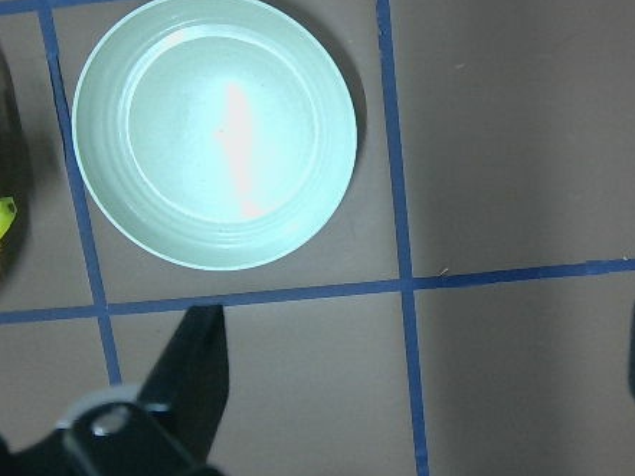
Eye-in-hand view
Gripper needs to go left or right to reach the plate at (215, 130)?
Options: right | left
left
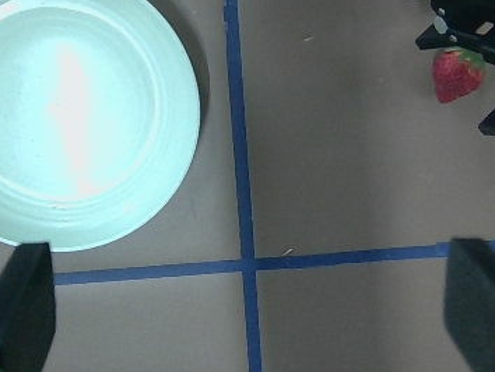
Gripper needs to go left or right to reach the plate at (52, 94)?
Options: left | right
left
